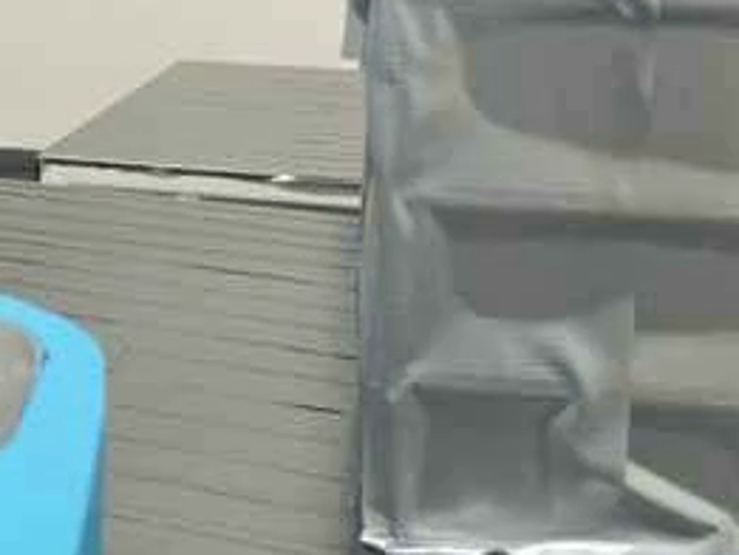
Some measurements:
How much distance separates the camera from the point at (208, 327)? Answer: The z-distance from the camera to the point at (208, 327) is 33 cm.
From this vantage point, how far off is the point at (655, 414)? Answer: From the look of it, the point at (655, 414) is 23 cm from the camera.
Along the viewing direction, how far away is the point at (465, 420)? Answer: The point at (465, 420) sits 23 cm from the camera.
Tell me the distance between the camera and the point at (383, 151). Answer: The distance between the lens and the point at (383, 151) is 22 cm.
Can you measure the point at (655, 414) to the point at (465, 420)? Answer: In the real scene, the point at (655, 414) and the point at (465, 420) are separated by 3 cm, point to point.
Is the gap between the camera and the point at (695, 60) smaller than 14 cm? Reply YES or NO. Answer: NO
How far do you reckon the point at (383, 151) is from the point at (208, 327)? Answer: Measured in 3D, the distance from the point at (383, 151) to the point at (208, 327) is 13 cm.
